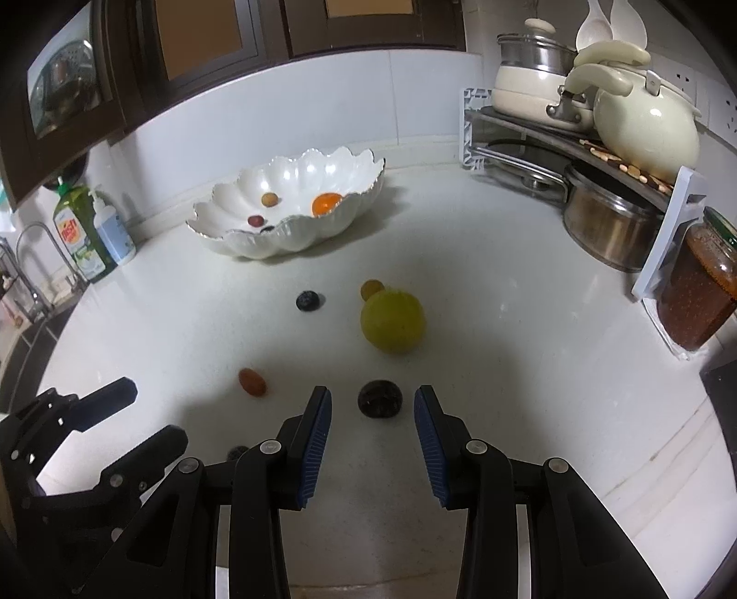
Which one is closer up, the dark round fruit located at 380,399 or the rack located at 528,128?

dark round fruit

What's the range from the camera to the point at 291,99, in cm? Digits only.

37.8

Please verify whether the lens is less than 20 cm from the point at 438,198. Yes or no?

no

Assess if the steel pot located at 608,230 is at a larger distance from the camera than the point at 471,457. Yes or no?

yes

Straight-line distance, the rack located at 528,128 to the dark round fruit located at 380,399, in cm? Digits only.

37.6

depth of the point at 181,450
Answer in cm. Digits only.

10.8

